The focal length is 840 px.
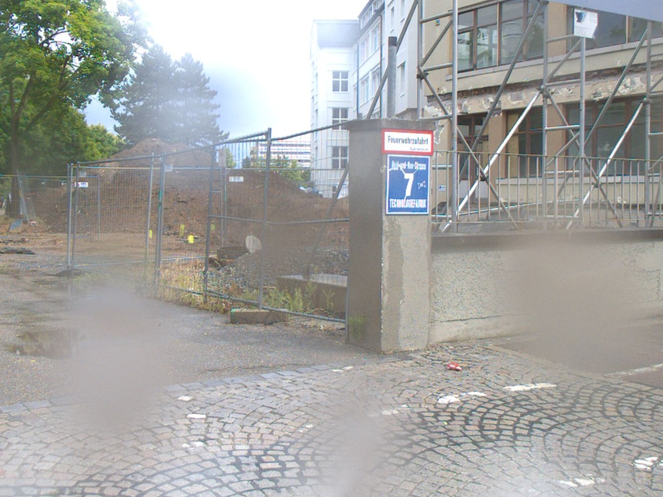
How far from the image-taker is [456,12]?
8.69m

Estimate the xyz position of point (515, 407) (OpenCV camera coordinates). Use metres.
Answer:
(1.25, 1.03, 5.86)

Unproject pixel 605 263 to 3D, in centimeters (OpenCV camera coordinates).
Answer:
(292, 15, 921)

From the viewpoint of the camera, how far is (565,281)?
8.85 m

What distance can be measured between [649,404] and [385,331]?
87.5 inches

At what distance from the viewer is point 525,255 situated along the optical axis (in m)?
8.50

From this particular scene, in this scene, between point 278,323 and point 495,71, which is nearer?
point 278,323

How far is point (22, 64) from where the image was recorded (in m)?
28.9

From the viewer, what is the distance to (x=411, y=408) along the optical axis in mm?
5708

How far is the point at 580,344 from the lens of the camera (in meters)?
7.95

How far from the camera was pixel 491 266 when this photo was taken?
823 cm

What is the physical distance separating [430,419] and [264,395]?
116 centimetres

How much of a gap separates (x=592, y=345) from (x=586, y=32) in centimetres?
370

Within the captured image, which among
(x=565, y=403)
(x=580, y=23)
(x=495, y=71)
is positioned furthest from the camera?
(x=495, y=71)

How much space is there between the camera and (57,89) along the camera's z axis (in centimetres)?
2986

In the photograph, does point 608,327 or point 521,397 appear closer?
point 521,397

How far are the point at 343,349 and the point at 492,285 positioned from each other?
5.65 feet

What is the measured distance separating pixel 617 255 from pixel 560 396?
3597mm

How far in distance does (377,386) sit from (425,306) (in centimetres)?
163

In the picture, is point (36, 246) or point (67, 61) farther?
point (67, 61)

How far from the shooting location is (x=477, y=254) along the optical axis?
26.5 feet

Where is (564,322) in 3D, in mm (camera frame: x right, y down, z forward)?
(2384, 720, 8837)

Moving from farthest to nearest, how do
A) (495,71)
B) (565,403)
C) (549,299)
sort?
(495,71) > (549,299) > (565,403)
